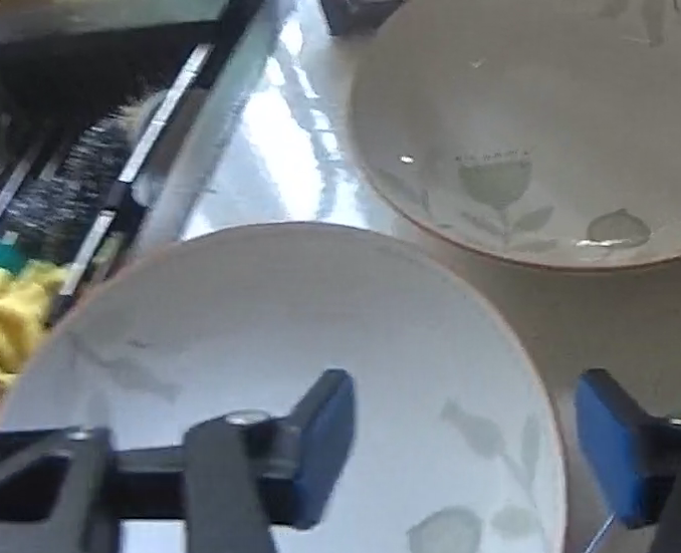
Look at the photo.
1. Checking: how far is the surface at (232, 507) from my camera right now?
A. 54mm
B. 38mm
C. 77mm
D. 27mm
C
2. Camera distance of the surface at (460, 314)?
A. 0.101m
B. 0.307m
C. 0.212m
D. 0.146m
C
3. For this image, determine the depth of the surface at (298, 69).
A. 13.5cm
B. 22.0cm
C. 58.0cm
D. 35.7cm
D
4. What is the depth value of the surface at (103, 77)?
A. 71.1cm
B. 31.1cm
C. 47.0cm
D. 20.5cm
C
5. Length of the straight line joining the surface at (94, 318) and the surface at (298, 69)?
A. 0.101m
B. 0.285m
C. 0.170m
C
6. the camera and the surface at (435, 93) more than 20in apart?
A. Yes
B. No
B
